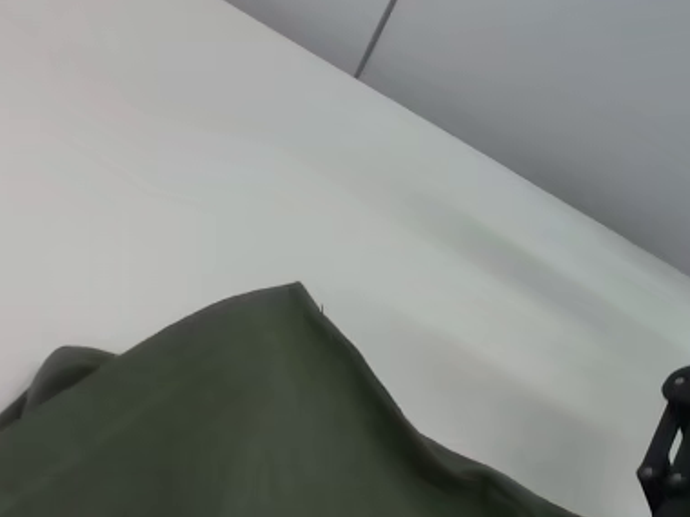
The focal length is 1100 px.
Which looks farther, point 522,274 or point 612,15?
point 612,15

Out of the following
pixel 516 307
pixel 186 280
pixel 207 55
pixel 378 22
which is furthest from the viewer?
pixel 378 22

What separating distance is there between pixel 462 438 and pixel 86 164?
8.09 inches

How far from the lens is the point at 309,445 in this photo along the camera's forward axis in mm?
333

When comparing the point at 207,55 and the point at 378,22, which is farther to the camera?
the point at 378,22

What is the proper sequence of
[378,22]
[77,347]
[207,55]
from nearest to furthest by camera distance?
1. [77,347]
2. [207,55]
3. [378,22]

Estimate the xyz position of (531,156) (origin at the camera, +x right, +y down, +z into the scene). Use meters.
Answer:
(0.132, -0.072, 0.787)

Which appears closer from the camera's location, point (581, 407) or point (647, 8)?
point (581, 407)

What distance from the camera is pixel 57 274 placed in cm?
41.6

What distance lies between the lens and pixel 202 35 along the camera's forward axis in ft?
2.313

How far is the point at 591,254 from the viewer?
689 mm

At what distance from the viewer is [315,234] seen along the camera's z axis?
541mm

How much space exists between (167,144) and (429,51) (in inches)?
11.45

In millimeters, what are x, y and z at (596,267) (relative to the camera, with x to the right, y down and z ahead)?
(154, 6, 675)

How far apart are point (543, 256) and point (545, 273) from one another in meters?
0.022

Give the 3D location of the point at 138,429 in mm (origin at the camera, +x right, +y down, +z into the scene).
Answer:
(-55, 46, 295)

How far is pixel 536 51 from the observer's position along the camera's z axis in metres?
0.764

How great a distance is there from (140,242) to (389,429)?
152 mm

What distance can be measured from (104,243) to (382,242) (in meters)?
0.166

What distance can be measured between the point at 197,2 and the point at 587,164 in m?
0.289

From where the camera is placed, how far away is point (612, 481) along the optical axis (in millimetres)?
468

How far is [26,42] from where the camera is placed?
22.79 inches

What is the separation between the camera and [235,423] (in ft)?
1.044
